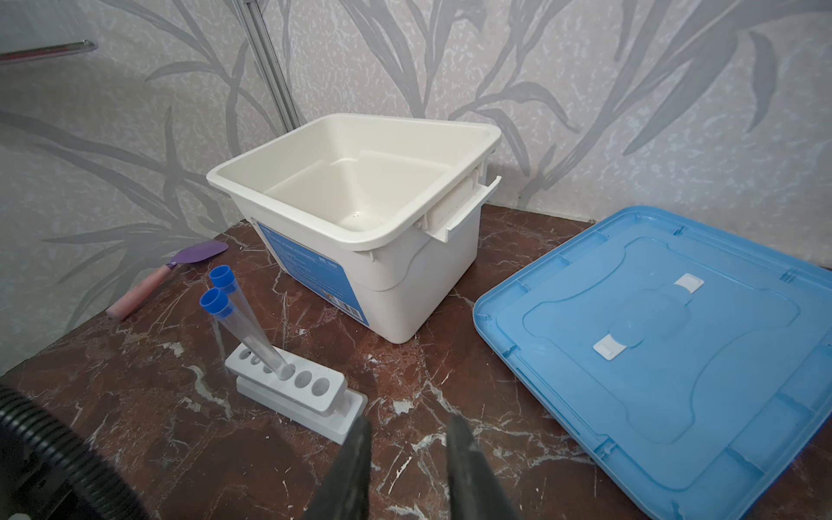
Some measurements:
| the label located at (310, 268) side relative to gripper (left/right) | left |
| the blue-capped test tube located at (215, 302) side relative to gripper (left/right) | left |
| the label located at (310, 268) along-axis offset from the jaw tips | 26 centimetres |
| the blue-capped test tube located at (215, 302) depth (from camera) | 21 centimetres |
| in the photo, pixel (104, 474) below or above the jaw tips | below |
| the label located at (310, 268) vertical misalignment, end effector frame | down 8 centimetres |
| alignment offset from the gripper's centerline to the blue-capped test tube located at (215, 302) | left 13 centimetres and down 3 centimetres |
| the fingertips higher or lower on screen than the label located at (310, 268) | lower |
